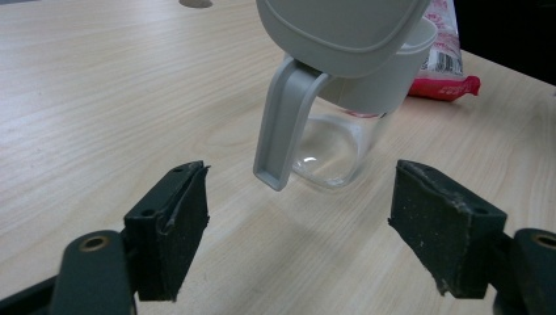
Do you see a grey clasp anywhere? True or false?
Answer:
true
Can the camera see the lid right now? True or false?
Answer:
true
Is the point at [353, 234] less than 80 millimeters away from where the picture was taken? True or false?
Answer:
false
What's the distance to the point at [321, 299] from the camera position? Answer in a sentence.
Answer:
The image puts the point at [321, 299] at a depth of 150 millimeters.
